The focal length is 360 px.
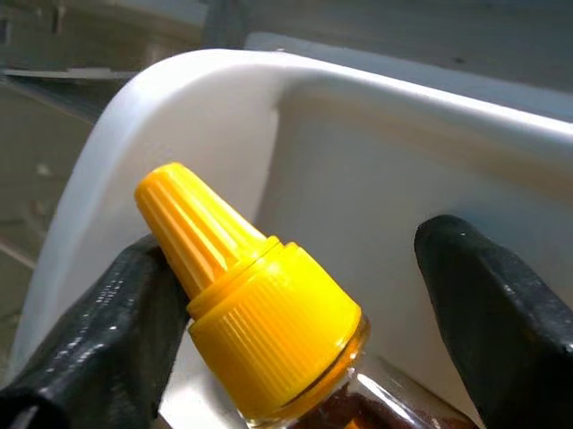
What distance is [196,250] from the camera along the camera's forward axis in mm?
71

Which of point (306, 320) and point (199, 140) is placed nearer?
point (306, 320)

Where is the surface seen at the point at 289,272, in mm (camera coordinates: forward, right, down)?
(70, 1, 12)

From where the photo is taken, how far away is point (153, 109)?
0.091 meters

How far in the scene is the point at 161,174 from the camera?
0.079 m

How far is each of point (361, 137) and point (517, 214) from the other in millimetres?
46

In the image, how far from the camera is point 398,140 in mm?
101

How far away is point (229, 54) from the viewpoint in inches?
3.91

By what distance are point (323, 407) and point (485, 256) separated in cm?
4.3

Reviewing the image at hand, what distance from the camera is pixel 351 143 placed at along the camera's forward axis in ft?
0.354

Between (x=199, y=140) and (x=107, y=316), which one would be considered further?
(x=199, y=140)

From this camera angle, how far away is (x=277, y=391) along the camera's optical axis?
0.064 metres

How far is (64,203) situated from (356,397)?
0.260 ft

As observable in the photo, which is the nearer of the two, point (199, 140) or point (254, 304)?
point (254, 304)

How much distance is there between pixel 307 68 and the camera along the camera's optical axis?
10.5 cm

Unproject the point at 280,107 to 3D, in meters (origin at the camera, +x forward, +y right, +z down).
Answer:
(0.112, -0.001, -0.032)

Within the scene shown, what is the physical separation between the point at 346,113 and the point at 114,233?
72mm

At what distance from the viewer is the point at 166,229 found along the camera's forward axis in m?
0.074

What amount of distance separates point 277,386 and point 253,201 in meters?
0.068

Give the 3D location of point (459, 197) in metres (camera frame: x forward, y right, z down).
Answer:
(0.094, 0.046, -0.004)

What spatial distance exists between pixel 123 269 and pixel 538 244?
98 millimetres
